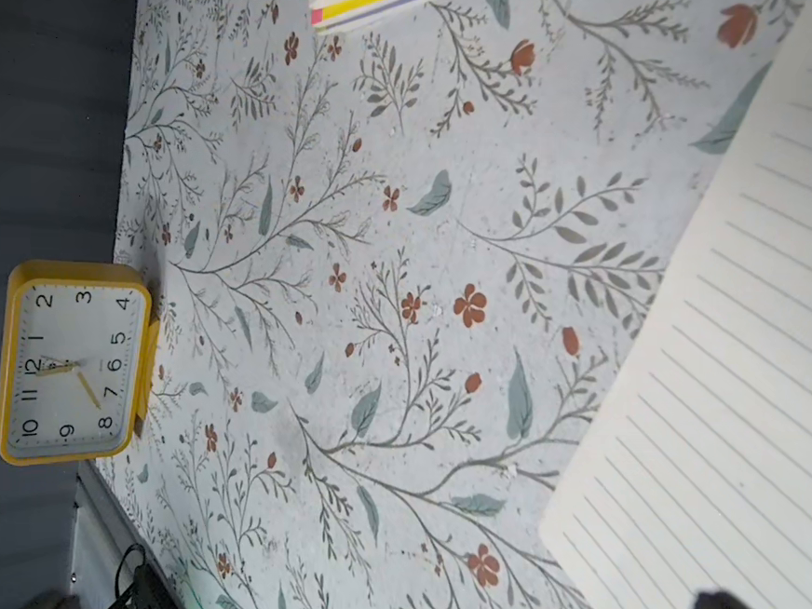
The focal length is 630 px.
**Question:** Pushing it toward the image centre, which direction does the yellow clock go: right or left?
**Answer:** Right

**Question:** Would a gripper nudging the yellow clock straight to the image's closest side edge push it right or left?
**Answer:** Left

